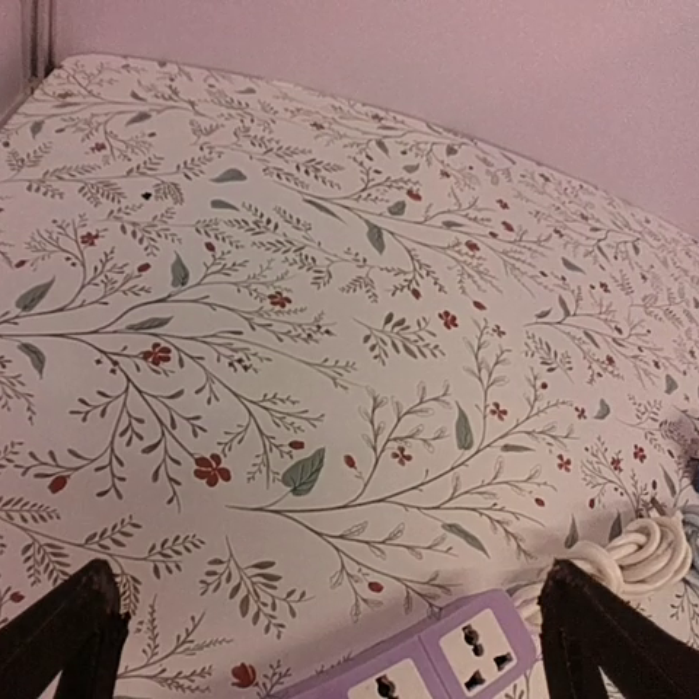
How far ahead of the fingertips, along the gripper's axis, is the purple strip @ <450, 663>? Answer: The purple strip @ <450, 663>: 4.9 centimeters.
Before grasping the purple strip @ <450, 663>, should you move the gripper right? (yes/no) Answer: yes
